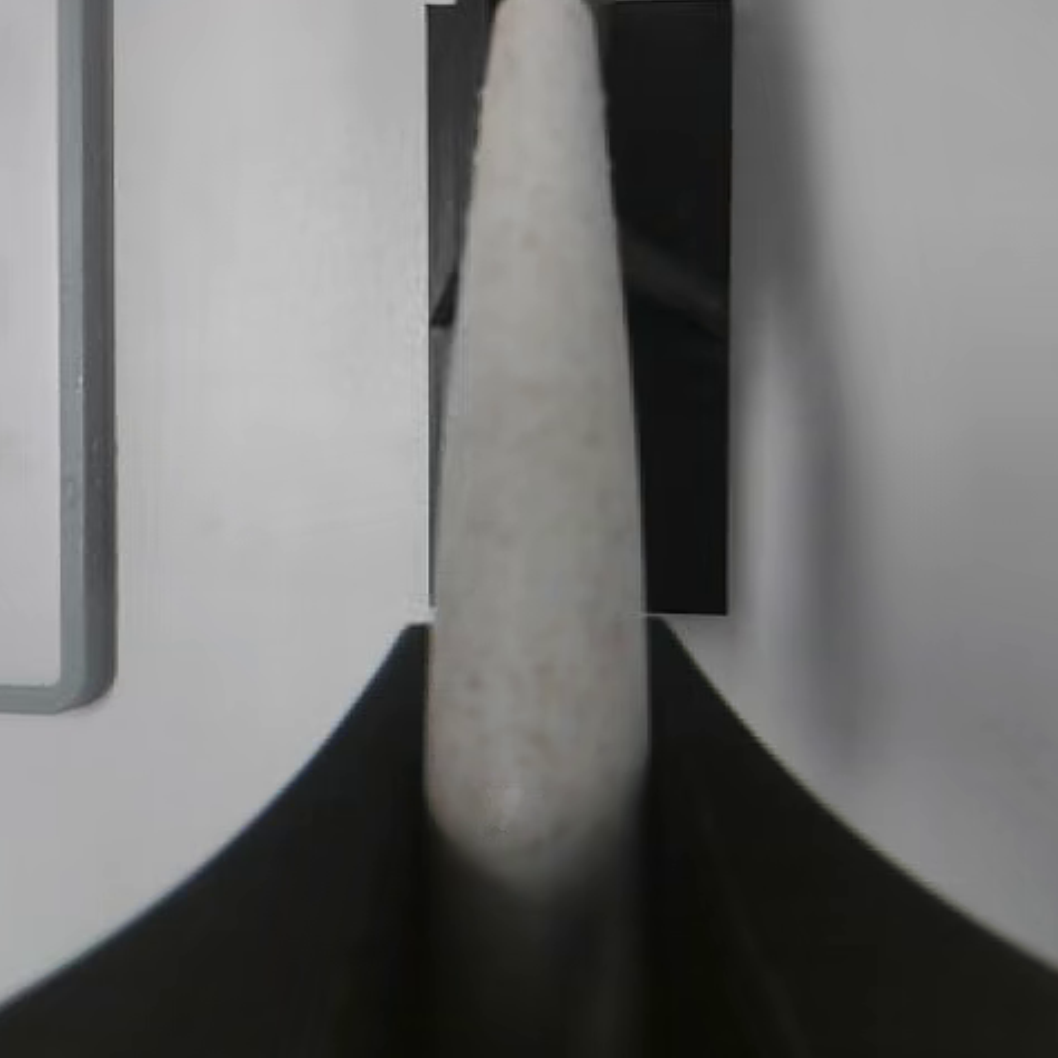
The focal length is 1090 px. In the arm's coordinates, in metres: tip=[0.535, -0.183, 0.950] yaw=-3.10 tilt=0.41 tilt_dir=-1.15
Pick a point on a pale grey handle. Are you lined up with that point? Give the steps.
Pale grey handle: pixel (527, 467)
Spot straight below the gripper: (538, 711)
Error right in the picture ≈ 0.003 m
Error up in the picture ≈ 0.029 m
Picture right, in the arm's axes = (cos(yaw), sin(yaw)) = (cos(-3.10), sin(-3.10)) = (-0.999, -0.042)
Picture up, in the arm's axes = (-sin(yaw), cos(yaw)) = (0.042, -0.999)
Move = error right · picture right + error up · picture up = 0.003 · (-0.999, -0.042) + 0.029 · (0.042, -0.999) = (-0.002, -0.029) m
New position = tip + move = (0.535, -0.183) + (-0.002, -0.029) = (0.533, -0.212) m
Length of the move = √((-0.002)² + (-0.029)²) = 0.029 m
Lined up (within 0.02 m)? 0.029 ≥ 0.02, so no
